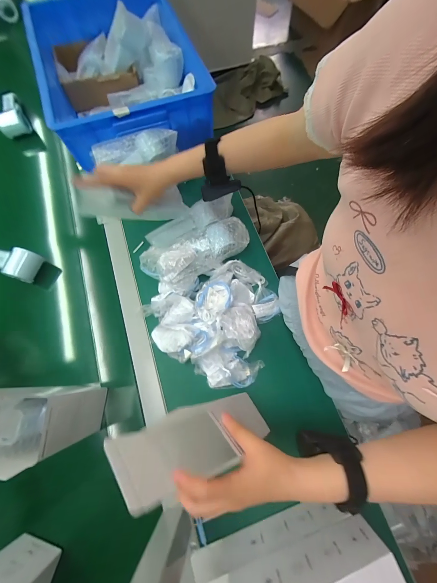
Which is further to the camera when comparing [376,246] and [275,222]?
[275,222]

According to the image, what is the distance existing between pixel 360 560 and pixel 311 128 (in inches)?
18.69

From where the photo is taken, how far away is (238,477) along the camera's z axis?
25.6 cm

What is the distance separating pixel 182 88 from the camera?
0.608 metres

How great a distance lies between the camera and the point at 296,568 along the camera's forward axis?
1.014 feet

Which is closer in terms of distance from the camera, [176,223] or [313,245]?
[176,223]

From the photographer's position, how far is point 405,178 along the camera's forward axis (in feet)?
0.437

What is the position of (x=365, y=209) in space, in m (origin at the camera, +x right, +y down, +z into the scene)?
(0.113, -0.063, 0.182)

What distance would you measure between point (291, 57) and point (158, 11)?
213.4 centimetres

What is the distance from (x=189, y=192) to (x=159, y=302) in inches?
8.86

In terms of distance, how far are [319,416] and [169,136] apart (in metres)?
0.613

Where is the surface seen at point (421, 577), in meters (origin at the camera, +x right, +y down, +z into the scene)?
(0.639, 0.897, 0.783)

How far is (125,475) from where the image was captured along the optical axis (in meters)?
0.232

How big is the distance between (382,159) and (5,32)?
1306mm

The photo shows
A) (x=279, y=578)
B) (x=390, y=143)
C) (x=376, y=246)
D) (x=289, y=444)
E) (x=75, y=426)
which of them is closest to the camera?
(x=390, y=143)

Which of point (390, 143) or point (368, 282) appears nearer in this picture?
point (390, 143)

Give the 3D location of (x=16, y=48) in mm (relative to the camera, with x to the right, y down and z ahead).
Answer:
(-699, -844, 848)

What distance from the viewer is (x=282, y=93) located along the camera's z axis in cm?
182.6

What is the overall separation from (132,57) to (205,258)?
0.566m

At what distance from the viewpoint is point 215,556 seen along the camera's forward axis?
373mm

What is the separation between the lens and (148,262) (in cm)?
50.3

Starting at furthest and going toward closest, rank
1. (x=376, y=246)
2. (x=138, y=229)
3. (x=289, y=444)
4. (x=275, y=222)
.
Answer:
(x=275, y=222) → (x=138, y=229) → (x=289, y=444) → (x=376, y=246)

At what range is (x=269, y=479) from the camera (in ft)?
0.861
